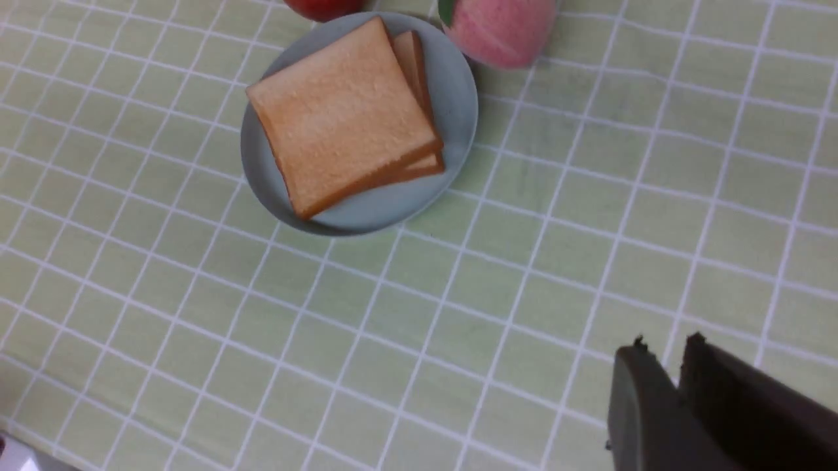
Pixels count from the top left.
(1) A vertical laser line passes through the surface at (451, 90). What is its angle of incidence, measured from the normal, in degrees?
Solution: 24
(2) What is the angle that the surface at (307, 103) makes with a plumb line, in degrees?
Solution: 86
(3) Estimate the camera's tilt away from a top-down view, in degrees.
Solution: 24
